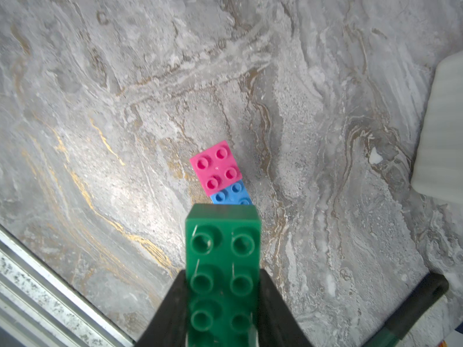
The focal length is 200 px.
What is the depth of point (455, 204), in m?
0.295
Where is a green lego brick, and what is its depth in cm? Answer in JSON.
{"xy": [222, 230], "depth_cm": 8.1}
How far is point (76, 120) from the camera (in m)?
0.223
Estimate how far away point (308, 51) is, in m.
0.247
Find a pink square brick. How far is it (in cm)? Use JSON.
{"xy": [214, 163], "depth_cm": 15.1}
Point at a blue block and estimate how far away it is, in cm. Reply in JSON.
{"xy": [233, 195], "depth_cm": 16.6}
